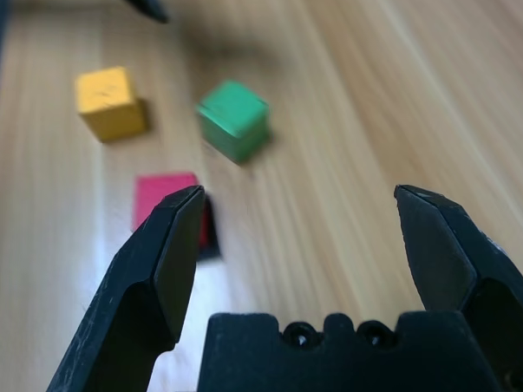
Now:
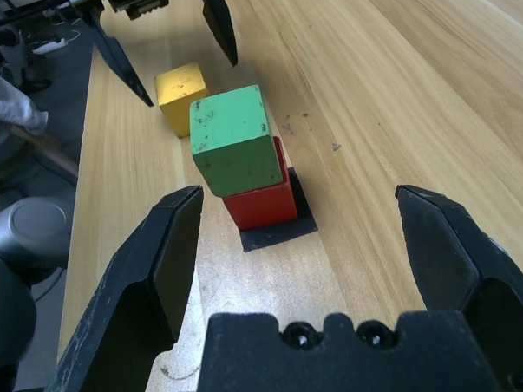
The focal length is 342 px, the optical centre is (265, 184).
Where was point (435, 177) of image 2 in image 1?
[330, 218]
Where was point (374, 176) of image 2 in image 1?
[279, 209]
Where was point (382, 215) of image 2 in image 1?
[278, 248]
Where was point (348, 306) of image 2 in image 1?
hidden
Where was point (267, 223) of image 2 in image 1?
hidden
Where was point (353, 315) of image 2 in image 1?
hidden
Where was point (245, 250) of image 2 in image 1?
hidden
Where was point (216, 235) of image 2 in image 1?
hidden
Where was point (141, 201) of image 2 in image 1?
[55, 206]
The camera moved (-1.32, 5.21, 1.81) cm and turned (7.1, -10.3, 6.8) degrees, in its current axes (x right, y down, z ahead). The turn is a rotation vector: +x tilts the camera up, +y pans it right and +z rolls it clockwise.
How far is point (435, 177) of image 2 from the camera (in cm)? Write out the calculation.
Match in image 1: (330, 218)
Lens distortion: small
Without the rotation = (330, 218) rotated by (-7.1, 10.3, -6.8) degrees = (405, 252)
Disparity in y = 252 - 177 = 75 px
Pixels from centre = 252 - 184 = 68 px
Depth = (focal length * move down - pixels from centre * move ahead) / disparity = (342 * 5.21 - 68 * 1.81) / 75 = (1781.82 - 123.08) / 75 = 1658.74 / 75 = 22.1 cm
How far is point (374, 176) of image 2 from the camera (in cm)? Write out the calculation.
Match in image 1: (279, 209)
Lens distortion: small
Without the rotation = (279, 209) rotated by (-7.1, 10.3, -6.8) degrees = (348, 248)
Disparity in y = 248 - 176 = 72 px
Pixels from centre = 248 - 184 = 64 px
Depth = (focal length * move down - pixels from centre * move ahead) / disparity = (342 * 5.21 - 64 * 1.81) / 72 = (1781.82 - 115.84) / 72 = 1665.98 / 72 = 23.1 cm
